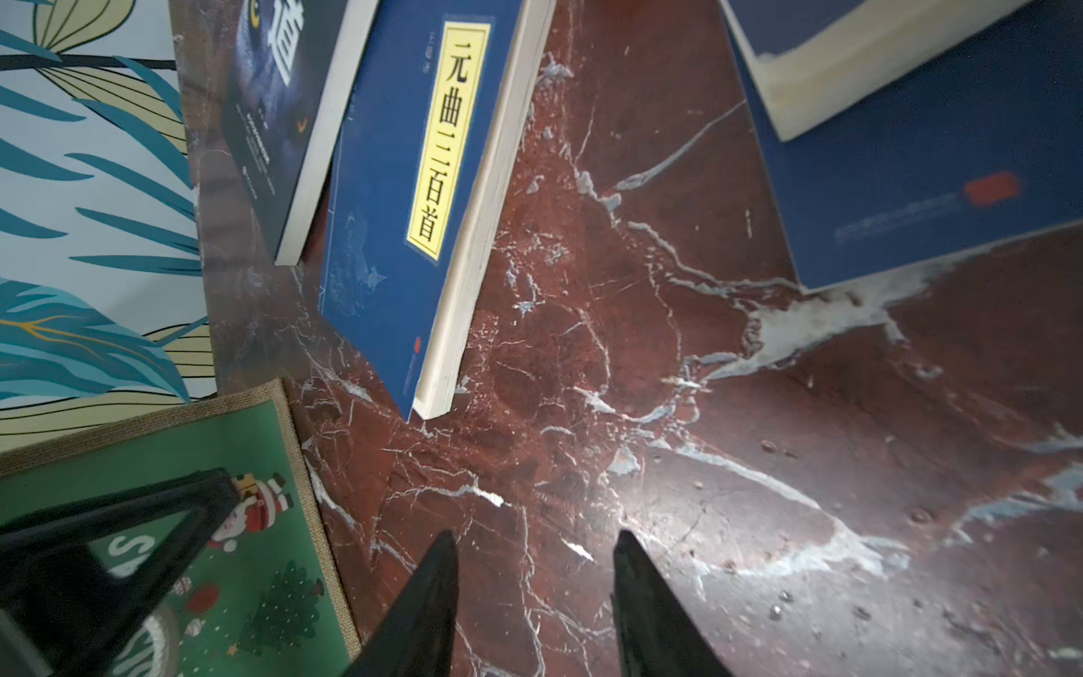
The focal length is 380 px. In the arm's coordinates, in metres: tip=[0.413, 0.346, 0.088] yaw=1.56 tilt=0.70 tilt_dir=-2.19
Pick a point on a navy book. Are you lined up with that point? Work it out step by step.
Navy book: pixel (942, 170)
Going straight down, the gripper lands at: (634, 456)
Offset right in the image ≈ 0.077 m
Offset up in the image ≈ 0.087 m
Image right, in the arm's axes = (cos(yaw), sin(yaw)) = (cos(1.56), sin(1.56)) = (0.011, 1.000)
Image up, in the arm's axes = (-sin(yaw), cos(yaw)) = (-1.000, 0.011)
Move = offset right × image right + offset up × image up = 0.077 × (0.011, 1.000) + 0.087 × (-1.000, 0.011) = (-0.086, 0.078) m
Target = tip + move = (0.413, 0.346) + (-0.086, 0.078) = (0.327, 0.424) m
Distance to move = √((-0.086)² + 0.078²) = 0.116 m
Lined up (within 0.02 m)? 0.116 ≥ 0.02, so no
